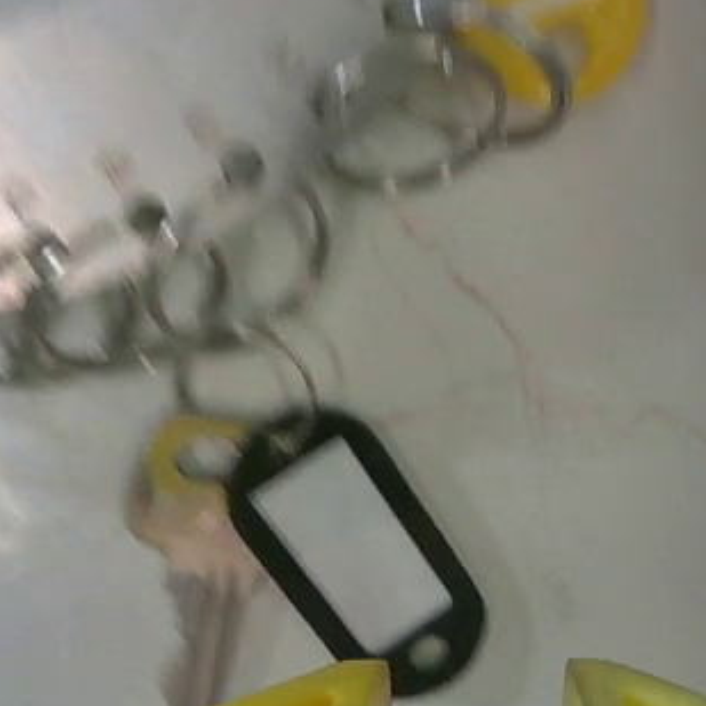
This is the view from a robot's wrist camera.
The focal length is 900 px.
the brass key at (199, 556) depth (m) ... 0.12
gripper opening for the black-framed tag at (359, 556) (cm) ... 2
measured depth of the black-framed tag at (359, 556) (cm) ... 12
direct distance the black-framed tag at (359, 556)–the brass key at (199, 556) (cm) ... 2
